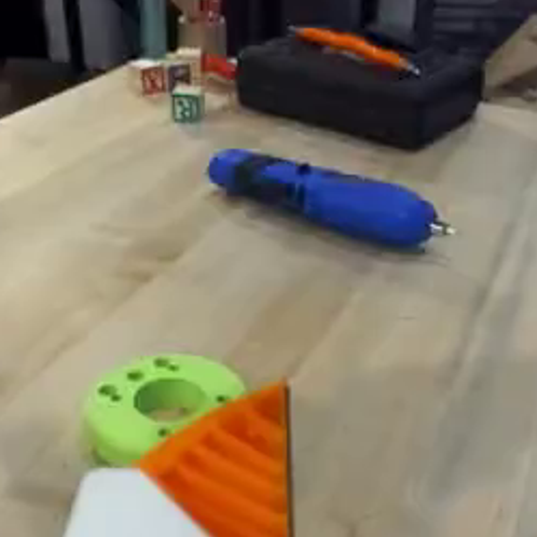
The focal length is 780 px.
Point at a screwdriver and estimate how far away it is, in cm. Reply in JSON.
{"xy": [369, 210], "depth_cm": 60.0}
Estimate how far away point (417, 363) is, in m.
0.493
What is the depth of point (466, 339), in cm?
51.9
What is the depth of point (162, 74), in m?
0.928
